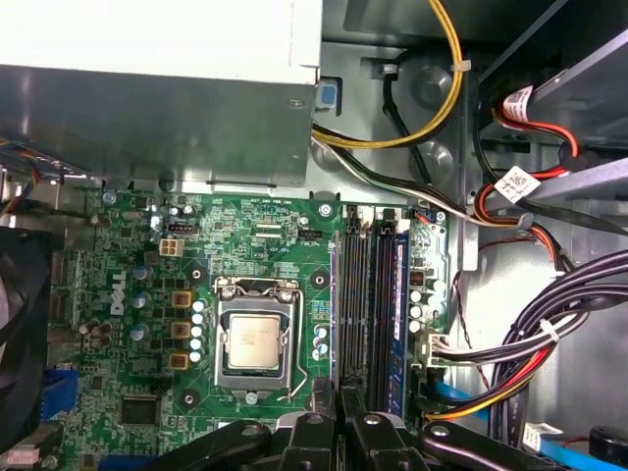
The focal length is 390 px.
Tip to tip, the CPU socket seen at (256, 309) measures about 2.8 inches.
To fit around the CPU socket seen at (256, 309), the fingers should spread 1.8 inches.
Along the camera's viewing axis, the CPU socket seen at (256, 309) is 9.2 inches out.
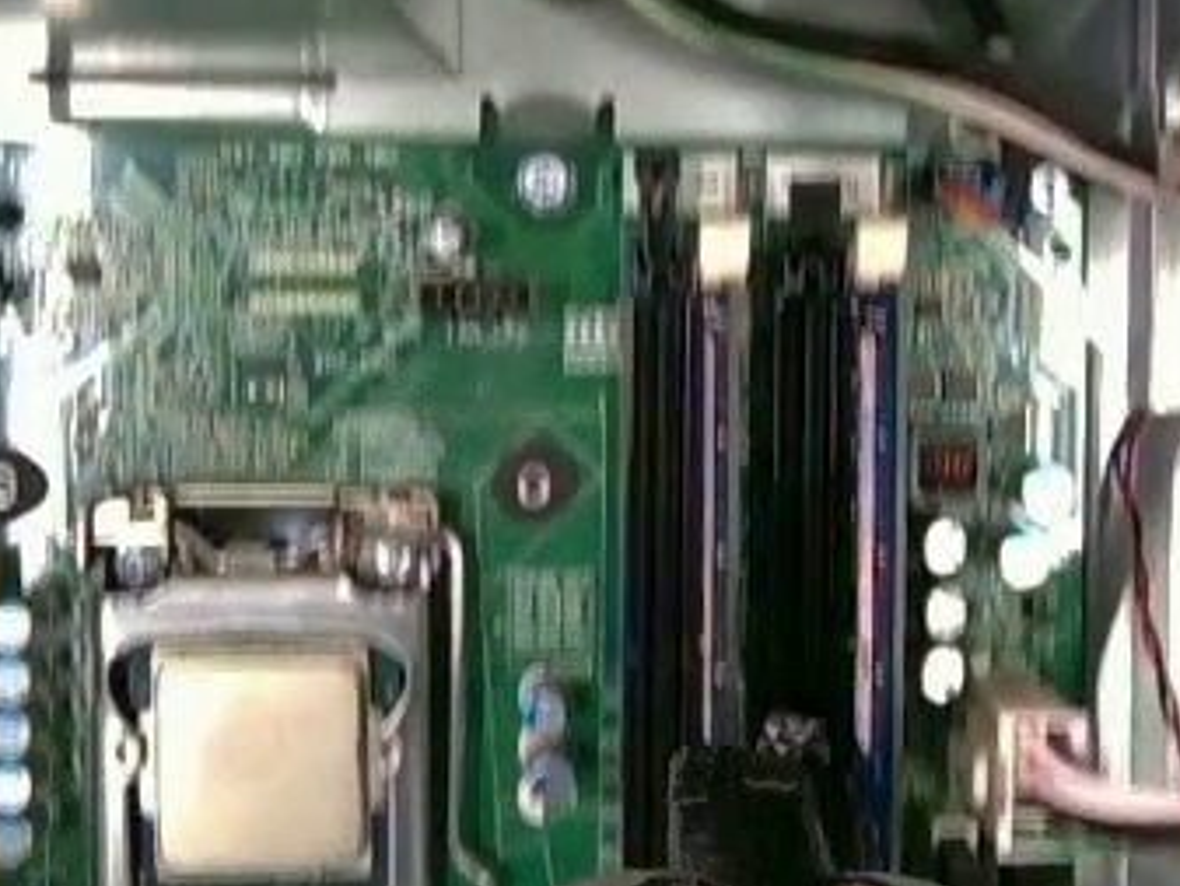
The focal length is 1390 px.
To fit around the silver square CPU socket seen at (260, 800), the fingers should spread 1.2 inches.
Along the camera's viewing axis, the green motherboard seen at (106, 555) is 7.7 inches out.
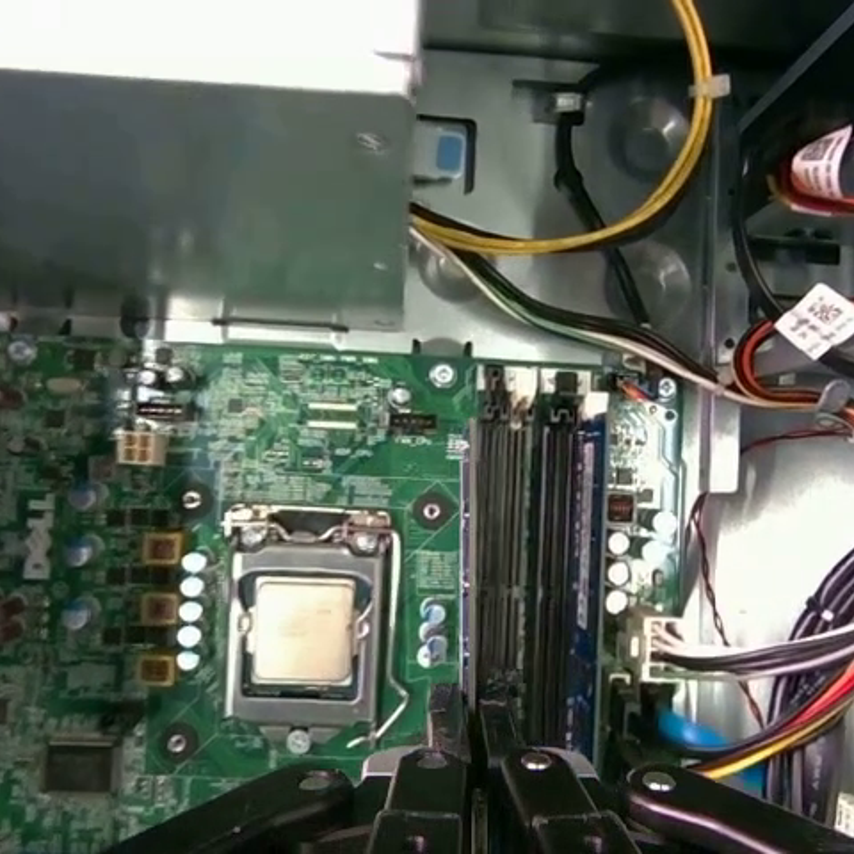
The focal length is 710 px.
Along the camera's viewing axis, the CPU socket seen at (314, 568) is 8.5 inches out.
